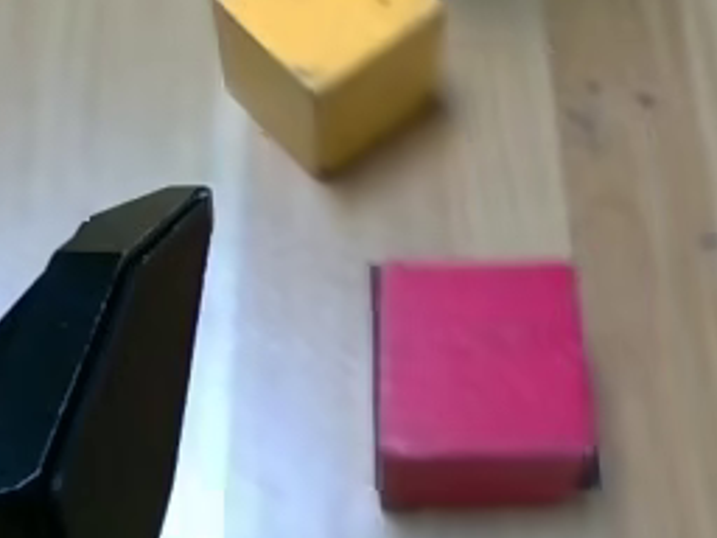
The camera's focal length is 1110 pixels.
### Can the hand, opened 70 millimetres, get around the red block? Answer yes or no.
Yes

### Give me the depth of the red block. Answer in a sentence.
It's about 210 millimetres away.

